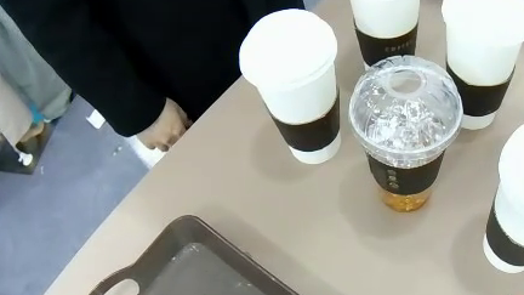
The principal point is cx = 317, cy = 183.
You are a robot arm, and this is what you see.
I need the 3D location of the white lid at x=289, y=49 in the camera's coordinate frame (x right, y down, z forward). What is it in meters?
(-0.025, -0.118, 0.375)
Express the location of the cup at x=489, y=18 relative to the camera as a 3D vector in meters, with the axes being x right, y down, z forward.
(0.155, -0.149, 0.357)
